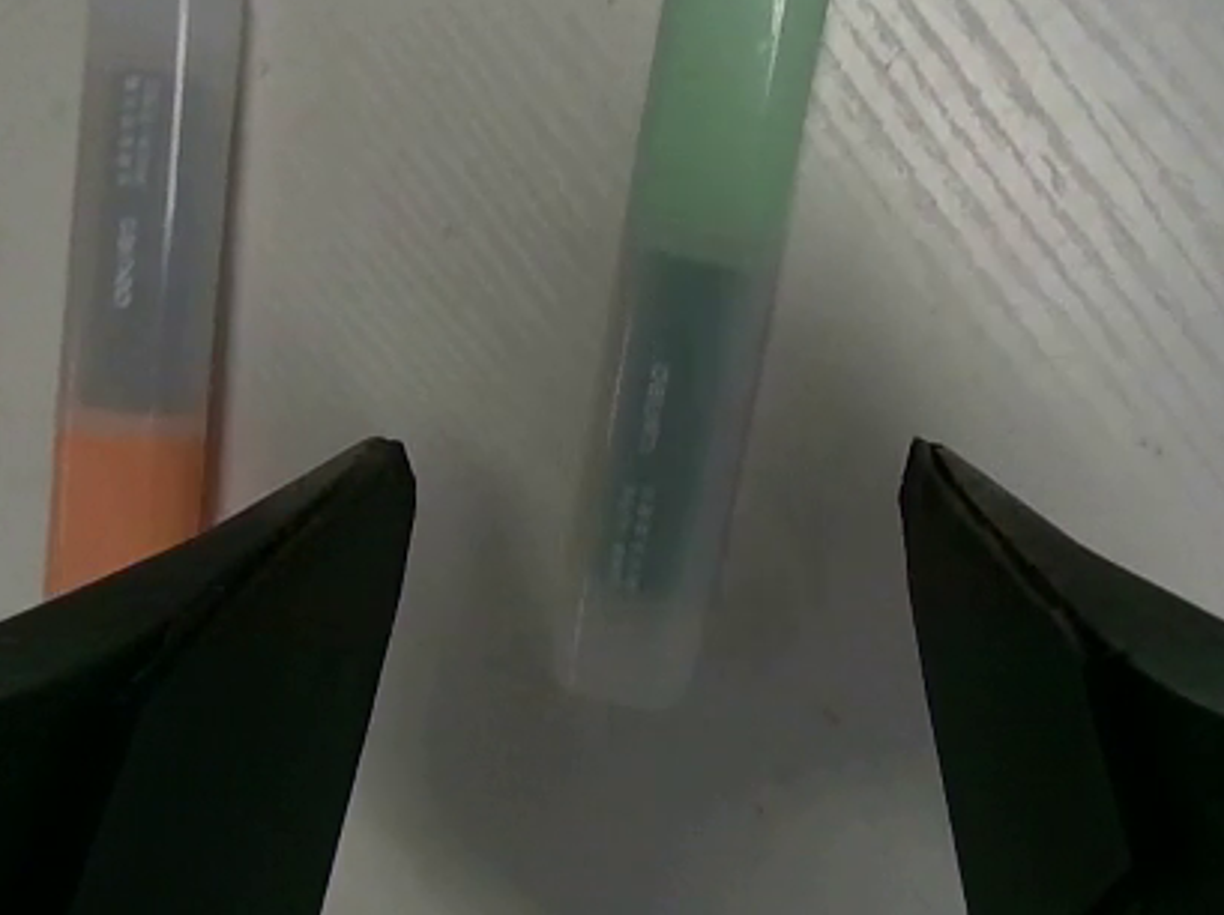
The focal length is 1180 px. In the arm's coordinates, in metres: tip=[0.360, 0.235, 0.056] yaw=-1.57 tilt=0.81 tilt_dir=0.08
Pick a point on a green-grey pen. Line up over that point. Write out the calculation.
Green-grey pen: at (698, 324)
Going straight down, the gripper lands at: (681, 431)
Offset right in the picture ≈ 0.003 m
Offset up in the picture ≈ 0.017 m
Picture right, in the arm's axes = (cos(yaw), sin(yaw)) = (cos(-1.57), sin(-1.57)) = (0.001, -1.000)
Picture up, in the arm's axes = (-sin(yaw), cos(yaw)) = (1.000, 0.001)
Move = offset right · picture right + offset up · picture up = 0.003 · (0.001, -1.000) + 0.017 · (1.000, 0.001) = (0.017, -0.003) m
Target = tip + move = (0.360, 0.235) + (0.017, -0.003) = (0.377, 0.232) m
Length of the move = √(0.017² + (-0.003)²) = 0.017 m
Lined up already (within 0.02 m)? 0.017 < 0.02, so yes
